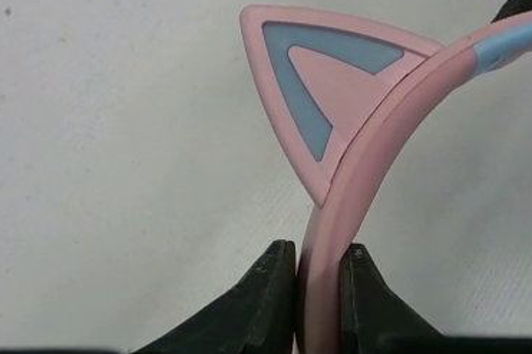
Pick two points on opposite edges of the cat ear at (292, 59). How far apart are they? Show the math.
Actual span ≈ 4.1 cm
Opposite edges: (241, 20), (368, 117)
Span in the image = √((368 − 241)² + (117 − 20)²) = 160 px
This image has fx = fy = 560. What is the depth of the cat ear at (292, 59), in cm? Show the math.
Depth = focal length × actual span ÷ span in the image = 560 × 4.1 ÷ 160 = 14.3 cm
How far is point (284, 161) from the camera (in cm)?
40.2
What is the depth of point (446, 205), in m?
0.406
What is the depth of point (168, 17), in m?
0.426
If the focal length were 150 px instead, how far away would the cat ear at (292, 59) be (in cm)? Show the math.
Depth = focal length × actual span ÷ span in the image = 150 × 4.1 ÷ 160 = 3.8 cm
